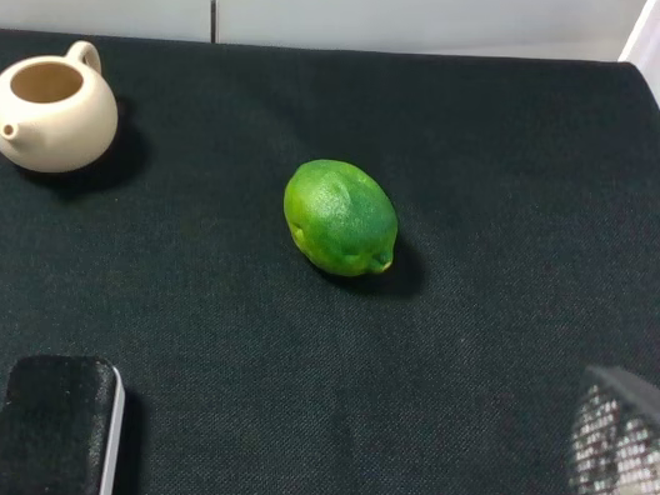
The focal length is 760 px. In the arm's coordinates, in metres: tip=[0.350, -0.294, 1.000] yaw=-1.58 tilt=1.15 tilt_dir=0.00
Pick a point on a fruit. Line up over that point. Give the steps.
Fruit: pixel (341, 215)
Spot straight below the gripper: below the picture
Error right in the picture ≈ 0.051 m
Error up in the picture ≈ 0.252 m
Picture right, in the arm's axes = (cos(yaw), sin(yaw)) = (cos(-1.58), sin(-1.58)) = (-0.009, -1.000)
Picture up, in the arm's axes = (-sin(yaw), cos(yaw)) = (1.000, -0.009)
Move = error right × picture right + error up × picture up = 0.051 × (-0.009, -1.000) + 0.252 × (1.000, -0.009) = (0.252, -0.053) m
New position = tip + move = (0.350, -0.294) + (0.252, -0.053) = (0.602, -0.347) m
Distance to move = √(0.252² + (-0.053)²) = 0.258 m
Lined up before moving (within 0.02 m)? 0.258 ≥ 0.02, so no
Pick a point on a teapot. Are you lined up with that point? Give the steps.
Teapot: pixel (51, 114)
Spot straight below the gripper: below the picture
Error right in the picture ≈ -0.128 m
Error up in the picture ≈ 0.328 m
Picture right, in the arm's axes = (cos(yaw), sin(yaw)) = (cos(-1.58), sin(-1.58)) = (-0.009, -1.000)
Picture up, in the arm's axes = (-sin(yaw), cos(yaw)) = (1.000, -0.009)
Move = error right × picture right + error up × picture up = -0.128 × (-0.009, -1.000) + 0.328 × (1.000, -0.009) = (0.329, 0.125) m
New position = tip + move = (0.350, -0.294) + (0.329, 0.125) = (0.679, -0.169) m
Distance to move = √(0.329² + 0.125²) = 0.352 m
Lined up (within 0.02 m)? 0.352 ≥ 0.02, so no
